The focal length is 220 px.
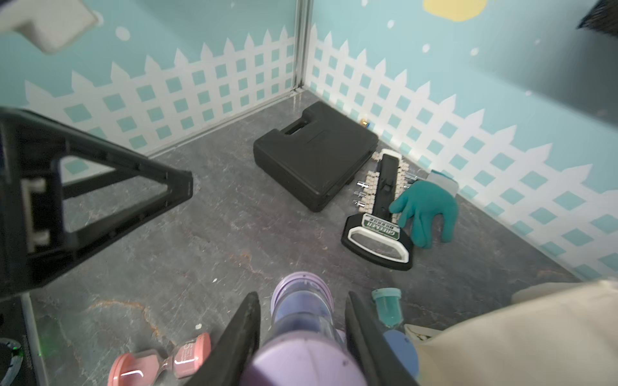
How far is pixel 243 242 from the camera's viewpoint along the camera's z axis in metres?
0.387

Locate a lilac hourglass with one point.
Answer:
[299,321]

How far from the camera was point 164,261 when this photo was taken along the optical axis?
0.353m

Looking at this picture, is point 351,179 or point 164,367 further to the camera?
point 351,179

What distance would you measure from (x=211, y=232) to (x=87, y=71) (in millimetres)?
351

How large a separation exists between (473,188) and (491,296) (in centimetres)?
24.2

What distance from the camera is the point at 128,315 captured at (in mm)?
305

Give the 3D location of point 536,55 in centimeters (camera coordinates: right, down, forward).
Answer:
(38.8, -20.5, 35.9)

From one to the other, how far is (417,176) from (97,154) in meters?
0.572

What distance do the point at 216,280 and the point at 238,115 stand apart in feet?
1.538

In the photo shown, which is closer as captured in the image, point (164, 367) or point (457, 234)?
point (164, 367)

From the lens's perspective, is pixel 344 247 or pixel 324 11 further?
pixel 324 11

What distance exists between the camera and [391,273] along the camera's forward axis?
38.3 cm

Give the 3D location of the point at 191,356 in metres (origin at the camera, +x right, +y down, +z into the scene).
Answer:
(-0.133, 0.187, 0.256)

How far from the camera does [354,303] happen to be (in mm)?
82

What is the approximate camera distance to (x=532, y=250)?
44.1cm

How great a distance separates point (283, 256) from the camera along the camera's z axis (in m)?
0.380

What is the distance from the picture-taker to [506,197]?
480mm
